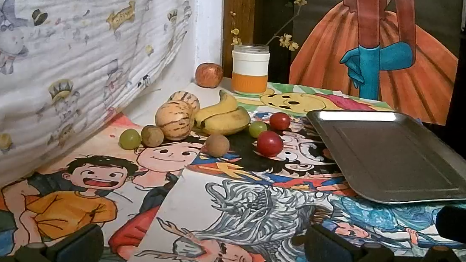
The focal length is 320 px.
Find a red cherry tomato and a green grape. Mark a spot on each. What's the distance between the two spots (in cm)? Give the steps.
Red cherry tomato: pixel (270, 144), depth ≈ 36.7 cm
Green grape: pixel (128, 140), depth ≈ 37.4 cm
Gap across the image ≈ 16.9 cm
Depth gap = 37.4 − 36.7 = 0.7 cm
Straight-line distance = √(gap across the image² + depth gap²) = √(16.9² + 0.7²) = 16.9 cm
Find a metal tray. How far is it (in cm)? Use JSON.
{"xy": [390, 159], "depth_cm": 36.9}
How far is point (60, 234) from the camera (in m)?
0.216
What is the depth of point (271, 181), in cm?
31.0
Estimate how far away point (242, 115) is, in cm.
45.0
